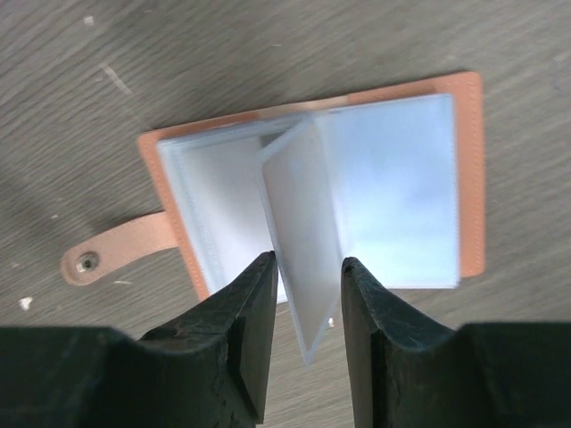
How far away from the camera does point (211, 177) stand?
180mm

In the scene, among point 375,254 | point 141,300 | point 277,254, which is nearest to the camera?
point 277,254

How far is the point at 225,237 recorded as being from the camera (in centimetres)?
19.1

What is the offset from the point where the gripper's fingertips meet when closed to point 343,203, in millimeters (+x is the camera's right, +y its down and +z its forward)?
(20, -25, 37)

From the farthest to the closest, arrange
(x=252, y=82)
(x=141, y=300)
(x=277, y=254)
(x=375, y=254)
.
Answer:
(x=141, y=300)
(x=375, y=254)
(x=252, y=82)
(x=277, y=254)

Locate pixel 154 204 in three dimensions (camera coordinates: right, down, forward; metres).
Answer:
(-0.067, -0.005, 0.206)

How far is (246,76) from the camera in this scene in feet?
0.572

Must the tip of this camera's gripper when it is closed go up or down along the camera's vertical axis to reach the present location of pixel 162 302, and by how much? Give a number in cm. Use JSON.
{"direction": "down", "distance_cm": 3.3}

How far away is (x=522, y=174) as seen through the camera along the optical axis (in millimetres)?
180

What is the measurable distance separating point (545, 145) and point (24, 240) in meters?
0.276

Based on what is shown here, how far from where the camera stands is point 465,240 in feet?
0.619

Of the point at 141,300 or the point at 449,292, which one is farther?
the point at 141,300

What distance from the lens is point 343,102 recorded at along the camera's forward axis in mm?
173

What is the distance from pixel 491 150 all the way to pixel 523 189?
28mm

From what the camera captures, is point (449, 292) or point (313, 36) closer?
point (313, 36)

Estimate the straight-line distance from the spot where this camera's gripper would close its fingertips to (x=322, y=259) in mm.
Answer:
34

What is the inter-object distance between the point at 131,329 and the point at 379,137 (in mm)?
188

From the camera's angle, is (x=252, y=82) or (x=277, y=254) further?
(x=252, y=82)

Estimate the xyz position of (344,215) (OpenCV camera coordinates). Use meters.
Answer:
(0.030, 0.001, 0.189)

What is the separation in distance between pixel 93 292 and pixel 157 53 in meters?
0.143

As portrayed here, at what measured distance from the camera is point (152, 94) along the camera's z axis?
0.596ft

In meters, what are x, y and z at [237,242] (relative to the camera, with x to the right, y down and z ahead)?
(-0.023, 0.014, 0.192)

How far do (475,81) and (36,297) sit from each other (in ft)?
0.873

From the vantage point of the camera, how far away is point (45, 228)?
0.218 metres

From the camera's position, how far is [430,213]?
18.3 centimetres

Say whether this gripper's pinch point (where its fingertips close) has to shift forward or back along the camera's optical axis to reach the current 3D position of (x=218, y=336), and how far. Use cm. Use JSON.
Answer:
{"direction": "back", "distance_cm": 7.5}
